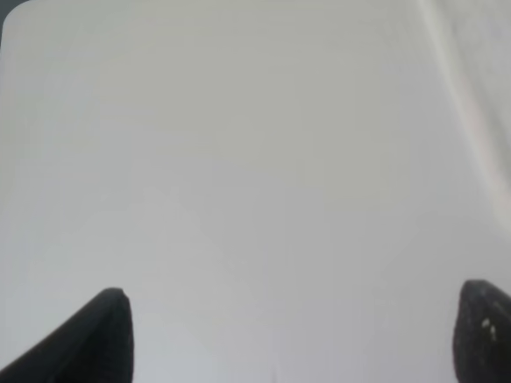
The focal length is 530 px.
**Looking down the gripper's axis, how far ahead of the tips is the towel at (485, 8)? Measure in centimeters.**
38.2 centimeters.

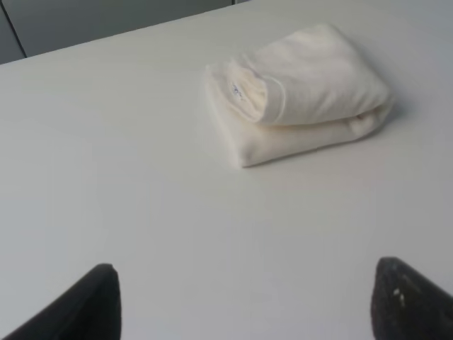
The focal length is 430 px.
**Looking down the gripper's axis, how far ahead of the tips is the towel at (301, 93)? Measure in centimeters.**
34.2 centimeters.

